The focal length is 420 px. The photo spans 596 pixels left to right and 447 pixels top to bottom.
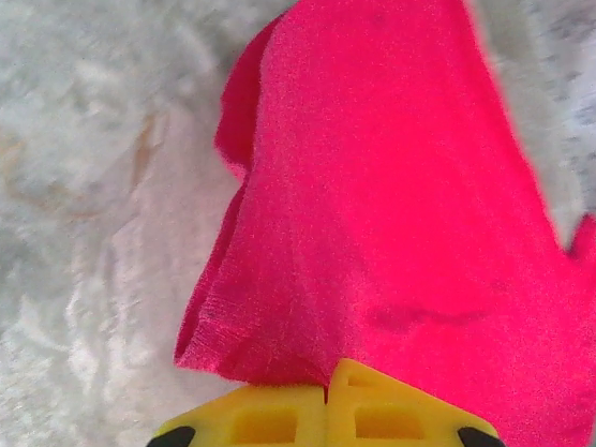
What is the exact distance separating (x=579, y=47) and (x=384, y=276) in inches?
14.67

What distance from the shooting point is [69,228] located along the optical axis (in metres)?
0.235

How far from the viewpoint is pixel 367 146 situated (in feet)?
1.109

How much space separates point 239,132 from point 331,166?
0.078 metres

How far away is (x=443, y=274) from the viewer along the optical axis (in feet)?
1.294

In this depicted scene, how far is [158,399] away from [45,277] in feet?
0.327

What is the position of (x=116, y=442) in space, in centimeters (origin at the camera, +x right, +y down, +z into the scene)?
(-10.8, 13.0, 25.2)

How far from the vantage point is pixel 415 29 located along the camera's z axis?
36.0cm

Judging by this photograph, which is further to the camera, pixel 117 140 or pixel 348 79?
pixel 348 79

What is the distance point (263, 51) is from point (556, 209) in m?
0.438

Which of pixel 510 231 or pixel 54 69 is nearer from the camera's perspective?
pixel 54 69

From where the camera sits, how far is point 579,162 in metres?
0.551

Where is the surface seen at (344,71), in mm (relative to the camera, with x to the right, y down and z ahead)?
(36, -118, 324)

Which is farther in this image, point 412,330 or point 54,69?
point 412,330

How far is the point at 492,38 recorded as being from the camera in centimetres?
43.1

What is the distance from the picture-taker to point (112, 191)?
245 mm

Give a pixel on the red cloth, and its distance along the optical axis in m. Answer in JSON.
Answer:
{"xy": [400, 205], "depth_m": 0.361}

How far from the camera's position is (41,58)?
0.736 feet
